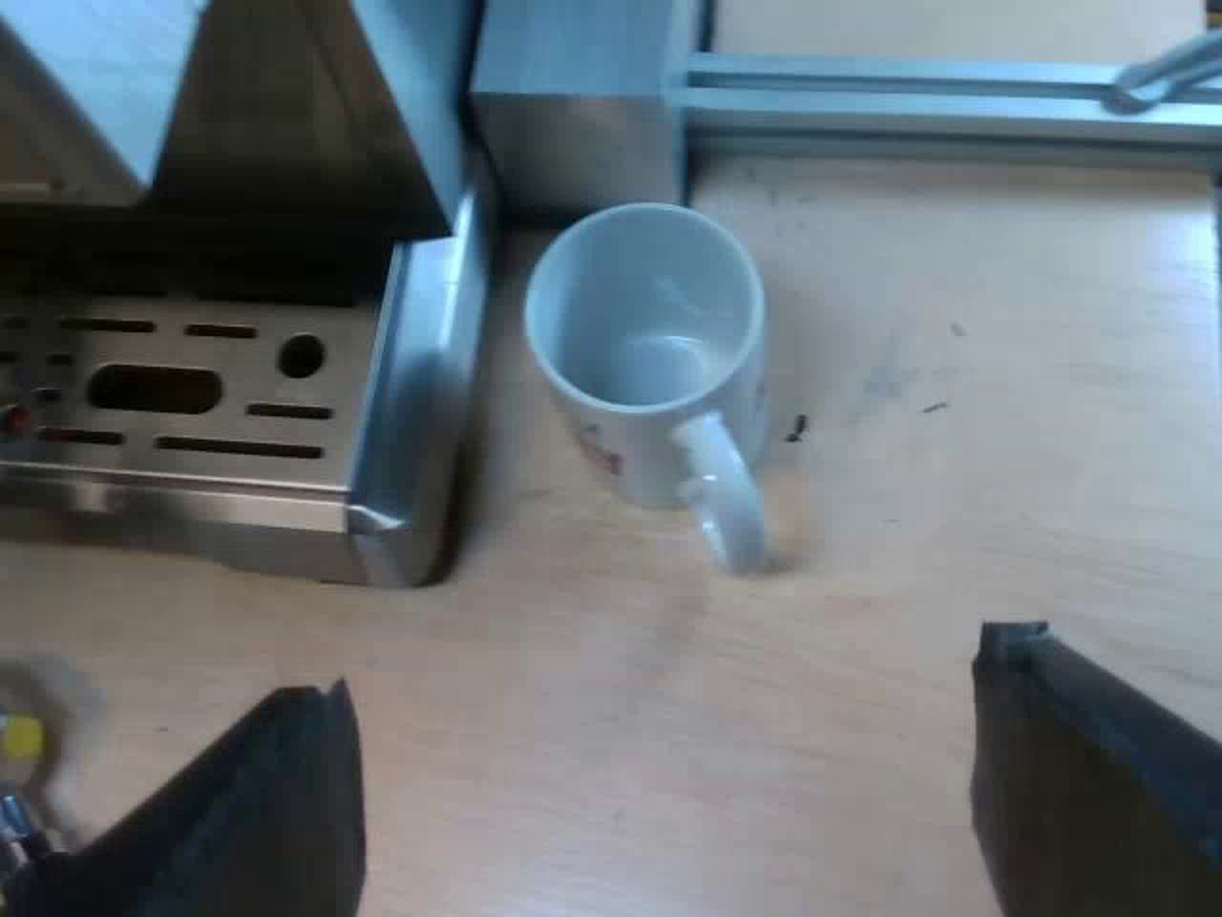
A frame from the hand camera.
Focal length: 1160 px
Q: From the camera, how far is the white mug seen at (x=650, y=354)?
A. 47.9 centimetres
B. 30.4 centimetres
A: A. 47.9 centimetres
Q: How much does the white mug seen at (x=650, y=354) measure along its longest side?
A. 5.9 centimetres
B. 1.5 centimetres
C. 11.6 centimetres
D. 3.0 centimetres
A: C. 11.6 centimetres
